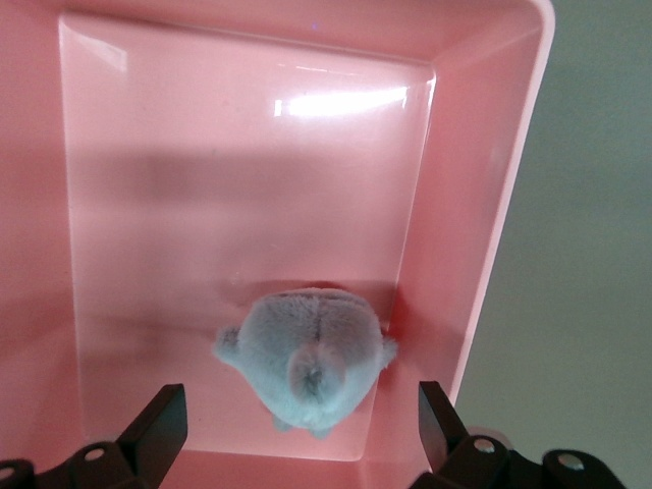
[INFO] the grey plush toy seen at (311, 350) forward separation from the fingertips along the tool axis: 3.0 cm
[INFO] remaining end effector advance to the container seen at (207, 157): 9.0 cm
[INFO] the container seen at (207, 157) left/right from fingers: 6.2 cm to the left
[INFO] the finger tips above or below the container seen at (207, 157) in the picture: below
